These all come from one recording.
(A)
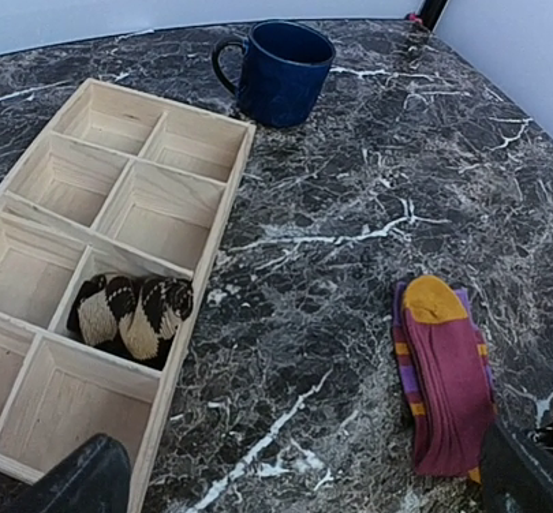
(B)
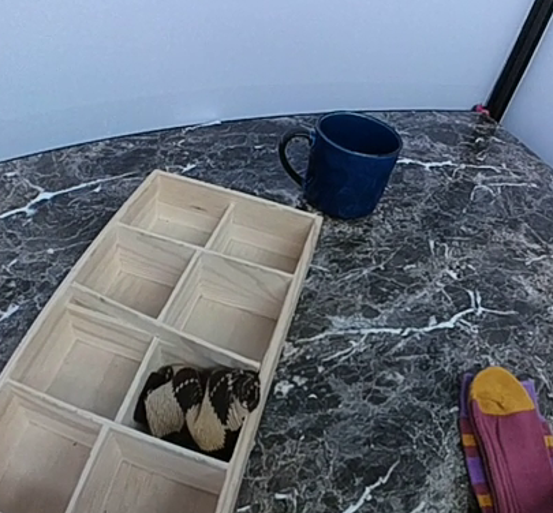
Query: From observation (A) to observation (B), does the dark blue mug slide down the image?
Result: yes
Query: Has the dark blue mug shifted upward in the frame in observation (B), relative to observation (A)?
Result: no
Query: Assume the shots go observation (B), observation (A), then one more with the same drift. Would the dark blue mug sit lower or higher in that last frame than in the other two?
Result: higher
